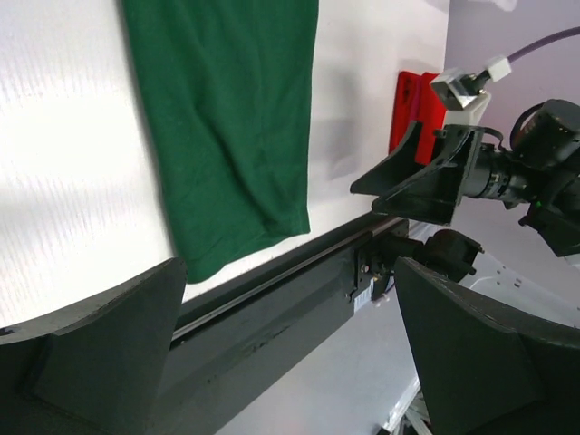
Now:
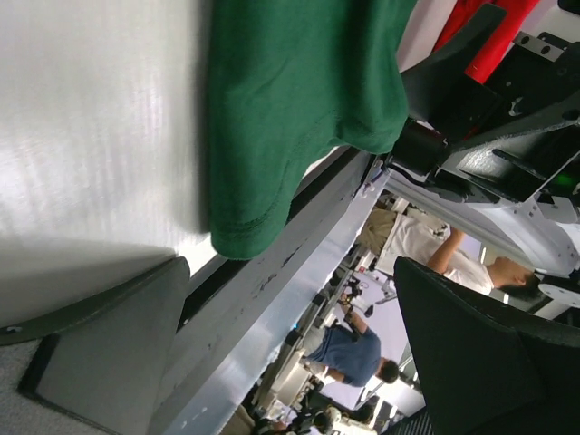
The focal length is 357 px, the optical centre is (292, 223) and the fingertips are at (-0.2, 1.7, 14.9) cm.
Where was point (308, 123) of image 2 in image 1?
[235, 220]
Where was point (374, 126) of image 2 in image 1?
[276, 218]
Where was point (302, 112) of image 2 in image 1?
[224, 213]
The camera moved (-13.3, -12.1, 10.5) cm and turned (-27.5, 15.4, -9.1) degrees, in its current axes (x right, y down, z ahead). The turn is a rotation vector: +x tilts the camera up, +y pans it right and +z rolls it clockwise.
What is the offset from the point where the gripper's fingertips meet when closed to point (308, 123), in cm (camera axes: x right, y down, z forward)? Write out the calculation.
Same point in image 1: (235, 220)
Lens distortion: small
With the camera's turn undone = (235, 220) rotated by (27.5, -15.4, 9.1) degrees = (129, 2)
Disparity in x = 129 − 308 = -179 px
Pixels from centre = 129 − 292 = -163 px
Depth = (focal length × move right − pixels from centre × move ahead) ÷ disparity = (357 × (-13.3) − (-163) × 10.5) ÷ (-179) = (-4748.1 − (-1711.5)) ÷ (-179) = -3036.6 ÷ (-179) = 17.0 cm
Right of the camera = (x − centre x) × depth ÷ focal length = (308 − 292) × 17.0 ÷ 357 = 0.8 cm
Down from the camera = (y − centre y) × depth ÷ focal length = (123 − 223) × 17.0 ÷ 357 = -4.8 cm
Offset = (right, down, depth) − fingertips = (0.8, -4.8, 17.0) − (-0.2, 1.7, 14.9) = (1.0, -6.5, 2.1) cm
Between the fingers? no
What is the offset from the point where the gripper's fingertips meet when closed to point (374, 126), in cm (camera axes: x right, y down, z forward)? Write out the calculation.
Same point in image 1: (276, 218)
Lens distortion: small
With the camera's turn undone = (276, 218) rotated by (27.5, -15.4, 9.1) degrees = (182, 13)
Disparity in x = 182 − 374 = -192 px
Pixels from centre = 182 − 292 = -110 px
Depth = (focal length × move right − pixels from centre × move ahead) ÷ disparity = (357 × (-13.3) − (-110) × 10.5) ÷ (-192) = (-4748.1 − (-1155)) ÷ (-192) = -3593.1 ÷ (-192) = 18.7 cm
Right of the camera = (x − centre x) × depth ÷ focal length = (374 − 292) × 18.7 ÷ 357 = 4.3 cm
Down from the camera = (y − centre y) × depth ÷ focal length = (126 − 223) × 18.7 ÷ 357 = -5.1 cm
Offset = (right, down, depth) − fingertips = (4.3, -5.1, 18.7) − (-0.2, 1.7, 14.9) = (4.5, -6.8, 3.8) cm
Between the fingers? no
